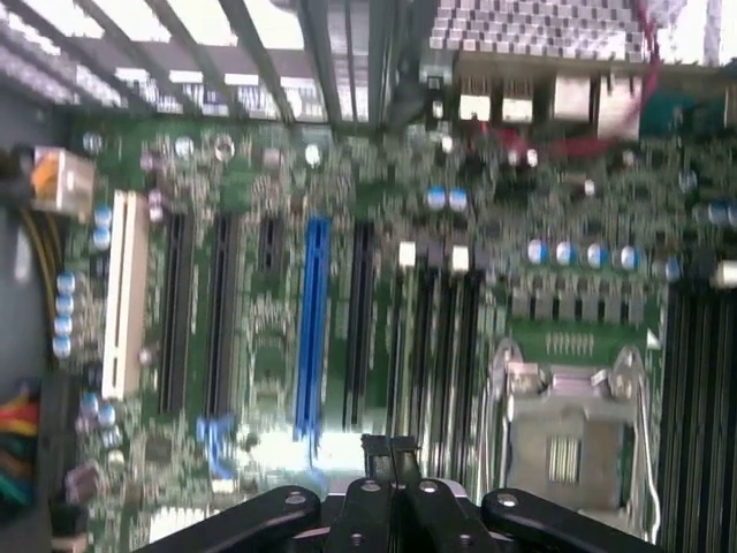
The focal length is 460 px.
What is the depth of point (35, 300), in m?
0.19
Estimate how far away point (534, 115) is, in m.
0.19
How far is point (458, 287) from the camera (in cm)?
20.1
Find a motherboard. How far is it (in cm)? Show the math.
Location: (280, 294)
Edges: (57, 332), (661, 354)
Size in pixels = sqrt((661 - 57)**2 + (354 - 332)**2) = 604 px
Physical size ~ 27.0 cm
Depth = focal length * physical size / size in pixels = 460 * 27.0 / 604 = 20.6 cm
